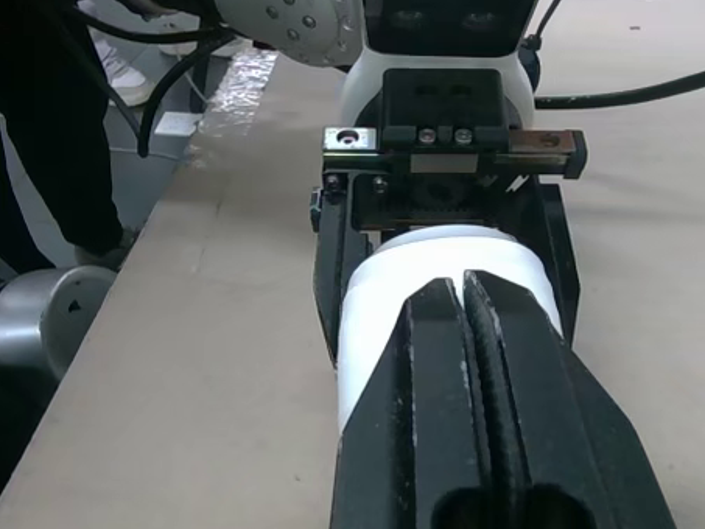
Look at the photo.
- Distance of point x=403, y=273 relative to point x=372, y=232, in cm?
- about 7.2 cm
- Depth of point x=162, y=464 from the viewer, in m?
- about 0.206 m
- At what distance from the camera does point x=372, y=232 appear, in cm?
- about 19.1 cm
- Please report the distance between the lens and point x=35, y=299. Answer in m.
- about 0.379 m
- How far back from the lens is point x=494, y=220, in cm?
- about 19.0 cm
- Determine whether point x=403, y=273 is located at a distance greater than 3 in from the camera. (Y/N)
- Y
